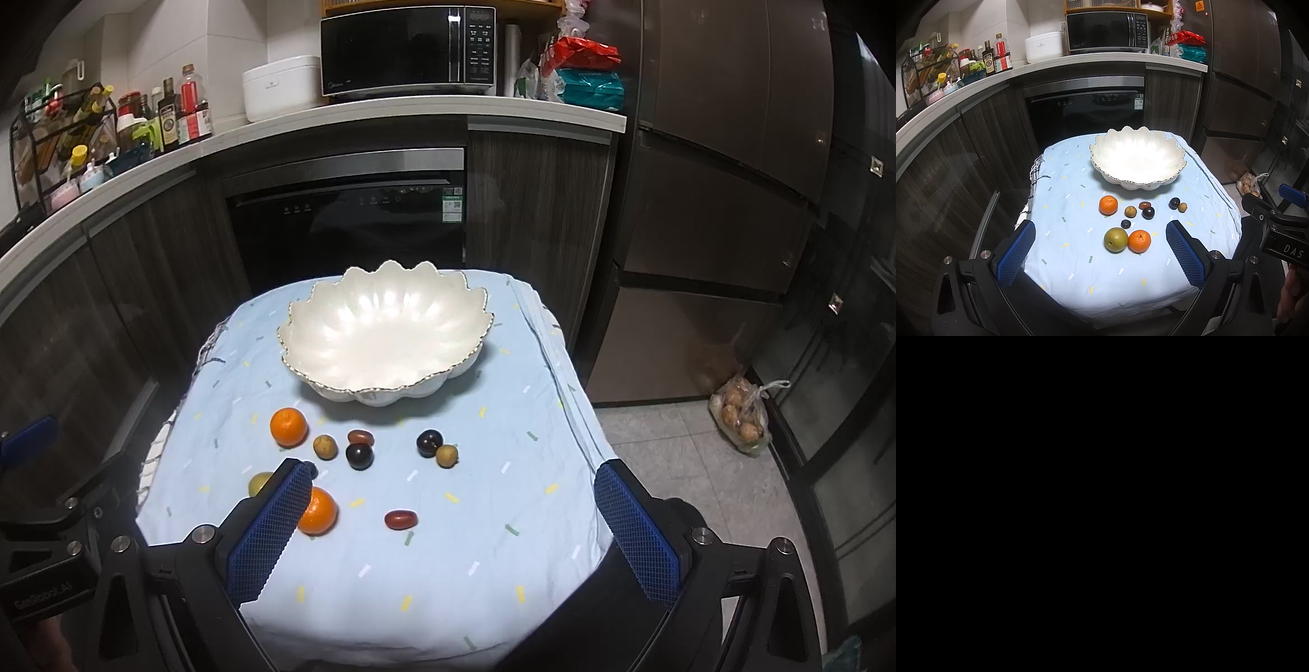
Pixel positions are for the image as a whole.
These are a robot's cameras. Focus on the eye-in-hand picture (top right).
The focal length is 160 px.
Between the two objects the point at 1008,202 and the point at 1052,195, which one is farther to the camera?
the point at 1008,202

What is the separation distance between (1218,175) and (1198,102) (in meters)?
0.553

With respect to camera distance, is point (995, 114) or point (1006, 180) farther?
point (1006, 180)

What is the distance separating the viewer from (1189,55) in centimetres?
51.2

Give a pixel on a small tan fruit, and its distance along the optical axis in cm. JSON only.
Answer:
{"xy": [1130, 211], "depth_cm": 34.7}

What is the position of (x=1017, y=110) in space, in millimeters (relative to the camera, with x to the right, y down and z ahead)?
(-416, -327, 664)

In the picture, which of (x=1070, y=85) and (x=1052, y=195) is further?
(x=1070, y=85)

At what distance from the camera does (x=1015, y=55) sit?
0.621m

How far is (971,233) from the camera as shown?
337 millimetres

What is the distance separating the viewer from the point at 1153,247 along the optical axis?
0.294 meters

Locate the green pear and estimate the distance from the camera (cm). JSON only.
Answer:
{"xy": [1116, 239], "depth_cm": 27.7}

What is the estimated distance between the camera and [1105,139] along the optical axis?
20.55 inches

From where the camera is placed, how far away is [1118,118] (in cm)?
76.7

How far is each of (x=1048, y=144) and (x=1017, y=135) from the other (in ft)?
0.657

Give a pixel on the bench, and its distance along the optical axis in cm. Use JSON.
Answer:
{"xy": [1077, 271], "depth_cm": 26.5}

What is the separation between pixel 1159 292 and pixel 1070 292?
16.8 centimetres

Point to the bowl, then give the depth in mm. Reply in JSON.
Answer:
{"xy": [1138, 157], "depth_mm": 512}

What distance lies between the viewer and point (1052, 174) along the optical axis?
478mm

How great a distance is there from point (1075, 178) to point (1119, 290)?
0.325m

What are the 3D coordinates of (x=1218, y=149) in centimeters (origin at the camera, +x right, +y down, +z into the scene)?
(70.9, -15.9, 75.4)

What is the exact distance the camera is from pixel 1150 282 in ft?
0.781
